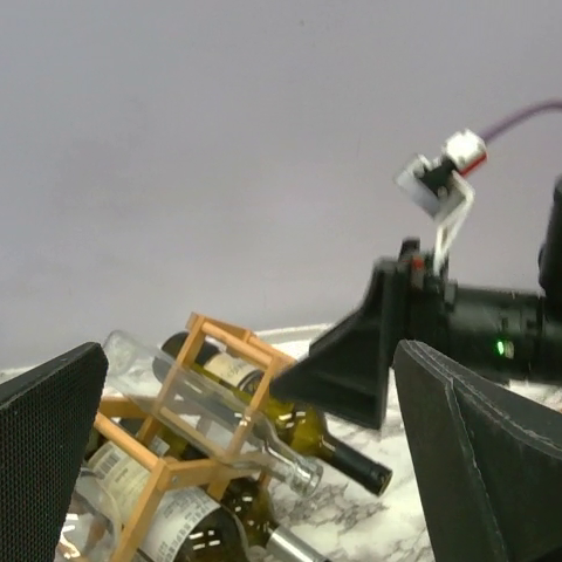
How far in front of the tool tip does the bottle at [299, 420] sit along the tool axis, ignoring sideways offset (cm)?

Something like 15.3 cm.

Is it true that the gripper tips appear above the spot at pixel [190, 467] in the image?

Yes.

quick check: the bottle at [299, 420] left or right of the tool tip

Easy: right.

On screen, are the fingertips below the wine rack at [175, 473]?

No.

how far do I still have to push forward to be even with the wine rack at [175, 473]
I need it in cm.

The wine rack at [175, 473]: 6.6 cm.

